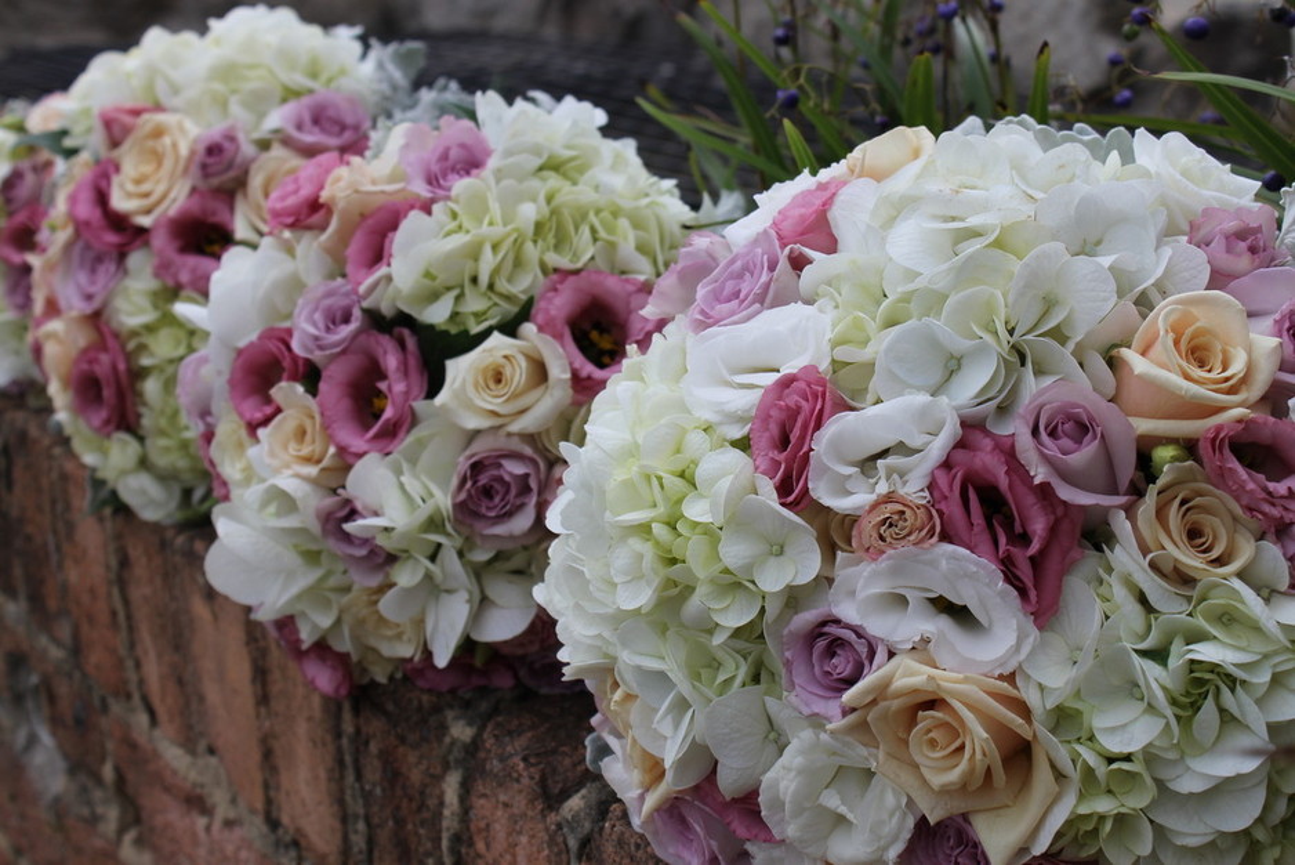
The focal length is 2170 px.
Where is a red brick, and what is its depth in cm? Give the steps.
Pixel: (227, 690)
Opposite edges: (205, 585), (251, 809)
Apparent span = sqrt((251 - 205)^2 + (809 - 585)^2) = 229 px
Actual span ≈ 11.7 cm
Distance from the camera = focal length * actual span / apparent span = 2170 * 11.7 / 229 = 110.9 cm
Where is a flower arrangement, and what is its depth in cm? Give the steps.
Pixel: (421, 387)
Opposite edges: (309, 677), (533, 97)
Apparent span = sqrt((533 - 309)^2 + (677 - 97)^2) = 622 px
Actual span ≈ 25.2 cm
Distance from the camera = focal length * actual span / apparent span = 2170 * 25.2 / 622 = 87.9 cm
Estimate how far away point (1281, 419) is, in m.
0.627
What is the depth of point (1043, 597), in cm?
62.7
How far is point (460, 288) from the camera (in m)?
0.876
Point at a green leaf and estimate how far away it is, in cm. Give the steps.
Pixel: (1236, 111)
Opposite edges: (1152, 21), (1294, 176)
Apparent span = sqrt((1294 - 1152)^2 + (176 - 21)^2) = 210 px
Actual span ≈ 7.6 cm
Distance from the camera = focal length * actual span / apparent span = 2170 * 7.6 / 210 = 78.5 cm
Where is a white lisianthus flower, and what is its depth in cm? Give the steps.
Pixel: (936, 607)
Opposite edges: (837, 574), (1036, 640)
Apparent span = sqrt((1036 - 837)^2 + (640 - 574)^2) = 210 px
Actual span ≈ 6.1 cm
Distance from the camera = focal length * actual span / apparent span = 2170 * 6.1 / 210 = 63.0 cm
